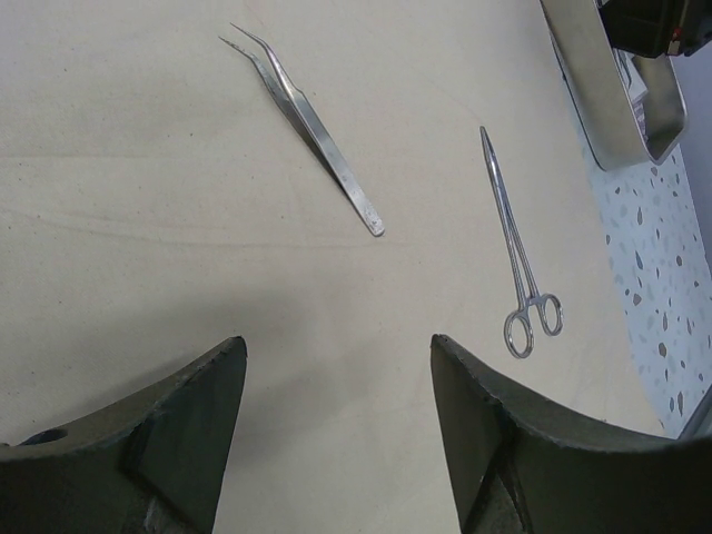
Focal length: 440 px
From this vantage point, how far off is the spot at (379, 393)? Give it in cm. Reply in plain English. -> Depth: 21.8 centimeters.
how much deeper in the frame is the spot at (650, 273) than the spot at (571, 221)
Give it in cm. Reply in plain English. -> Roughly 9.8 centimeters farther from the camera.
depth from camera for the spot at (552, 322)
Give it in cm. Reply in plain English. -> 32.5 centimeters or so.
